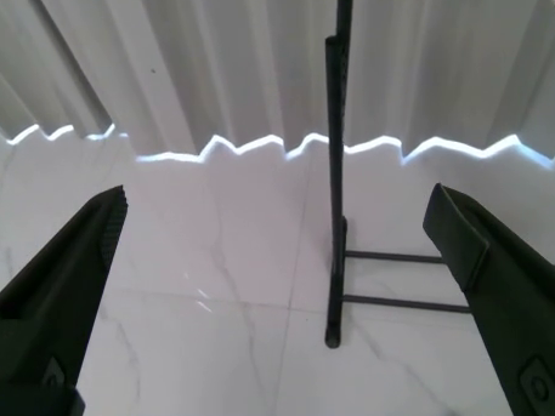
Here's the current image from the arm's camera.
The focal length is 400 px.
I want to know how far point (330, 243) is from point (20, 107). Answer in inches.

53.6

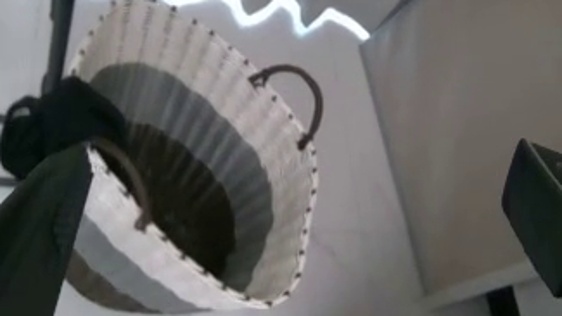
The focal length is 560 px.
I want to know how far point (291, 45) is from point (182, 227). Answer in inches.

26.9

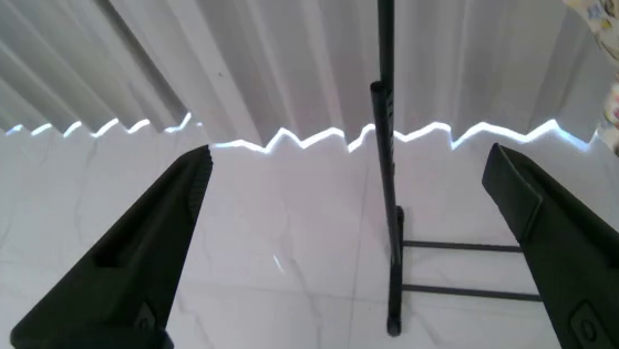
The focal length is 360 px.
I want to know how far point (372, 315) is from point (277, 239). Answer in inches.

15.3

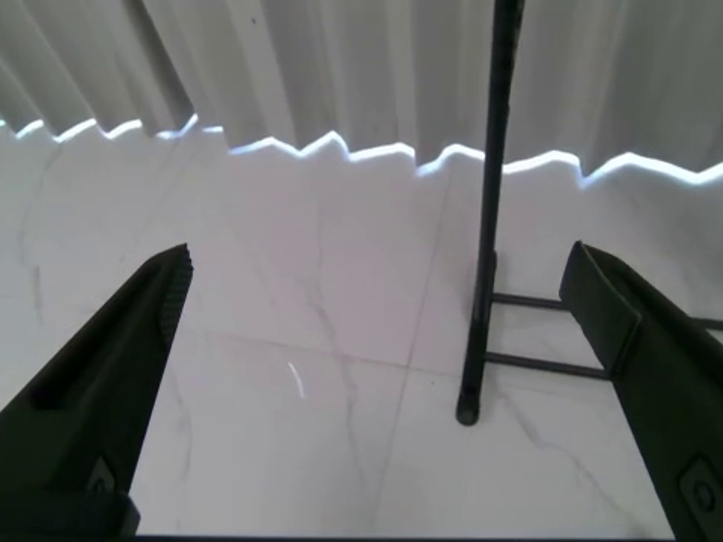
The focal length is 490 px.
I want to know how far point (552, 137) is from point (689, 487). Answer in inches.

47.6

